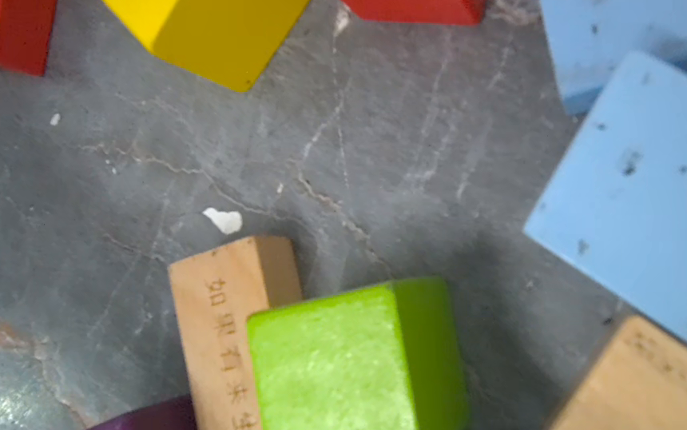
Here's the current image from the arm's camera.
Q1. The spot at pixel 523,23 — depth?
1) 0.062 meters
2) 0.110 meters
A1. 2

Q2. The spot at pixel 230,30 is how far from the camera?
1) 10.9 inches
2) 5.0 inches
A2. 2

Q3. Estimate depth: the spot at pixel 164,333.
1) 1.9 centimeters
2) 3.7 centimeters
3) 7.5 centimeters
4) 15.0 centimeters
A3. 4

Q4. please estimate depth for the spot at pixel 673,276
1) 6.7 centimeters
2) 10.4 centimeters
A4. 1

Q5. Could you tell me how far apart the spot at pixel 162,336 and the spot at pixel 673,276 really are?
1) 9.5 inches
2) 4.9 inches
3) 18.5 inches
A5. 2

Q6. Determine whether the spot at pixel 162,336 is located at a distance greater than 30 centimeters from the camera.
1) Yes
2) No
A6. 2

